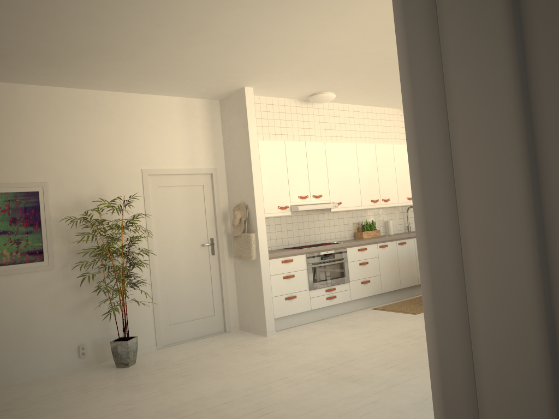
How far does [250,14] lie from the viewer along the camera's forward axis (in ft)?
12.2

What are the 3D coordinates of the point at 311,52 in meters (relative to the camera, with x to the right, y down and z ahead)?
(0.31, -1.48, 4.67)

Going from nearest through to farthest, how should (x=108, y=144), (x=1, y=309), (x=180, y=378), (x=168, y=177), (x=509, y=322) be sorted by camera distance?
(x=509, y=322), (x=180, y=378), (x=1, y=309), (x=108, y=144), (x=168, y=177)

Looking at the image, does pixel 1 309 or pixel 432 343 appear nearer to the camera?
pixel 432 343

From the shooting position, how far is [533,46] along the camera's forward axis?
0.43 metres

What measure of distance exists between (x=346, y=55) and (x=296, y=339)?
304 cm

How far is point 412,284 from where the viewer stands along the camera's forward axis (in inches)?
282

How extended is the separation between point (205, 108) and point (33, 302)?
9.54 ft

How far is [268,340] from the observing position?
211 inches

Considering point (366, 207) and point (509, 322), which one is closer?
point (509, 322)

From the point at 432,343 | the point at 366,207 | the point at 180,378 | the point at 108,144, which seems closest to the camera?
the point at 432,343

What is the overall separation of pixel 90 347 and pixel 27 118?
94.8 inches

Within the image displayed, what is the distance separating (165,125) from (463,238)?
215 inches

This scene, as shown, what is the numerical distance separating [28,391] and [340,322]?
3410 millimetres

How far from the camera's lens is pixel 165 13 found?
3561 mm

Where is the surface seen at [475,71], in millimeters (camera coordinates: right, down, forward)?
(199, -137, 493)

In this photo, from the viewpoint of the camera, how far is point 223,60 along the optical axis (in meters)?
4.67

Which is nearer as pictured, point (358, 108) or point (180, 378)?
point (180, 378)

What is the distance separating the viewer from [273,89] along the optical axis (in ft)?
19.3

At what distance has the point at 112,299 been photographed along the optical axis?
15.8 feet

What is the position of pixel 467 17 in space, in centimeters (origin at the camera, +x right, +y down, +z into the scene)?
(19, -19, 50)

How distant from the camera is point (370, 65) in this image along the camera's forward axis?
5.27 metres

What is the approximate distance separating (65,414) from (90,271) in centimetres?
171
